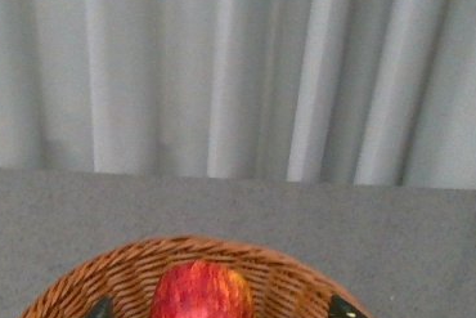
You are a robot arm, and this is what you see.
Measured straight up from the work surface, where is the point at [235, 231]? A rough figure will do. 0 cm.
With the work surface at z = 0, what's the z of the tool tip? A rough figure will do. 23 cm.
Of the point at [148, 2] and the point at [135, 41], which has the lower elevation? The point at [135, 41].
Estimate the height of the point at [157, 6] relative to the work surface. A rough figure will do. 20 cm.
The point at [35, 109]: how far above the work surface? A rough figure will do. 7 cm.
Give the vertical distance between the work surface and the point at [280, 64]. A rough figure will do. 14 cm.
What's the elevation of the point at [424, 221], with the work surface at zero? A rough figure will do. 0 cm.
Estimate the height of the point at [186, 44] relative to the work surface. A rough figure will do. 15 cm.
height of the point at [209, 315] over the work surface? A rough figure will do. 8 cm.
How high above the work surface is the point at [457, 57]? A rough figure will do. 15 cm.
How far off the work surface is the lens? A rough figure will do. 30 cm.
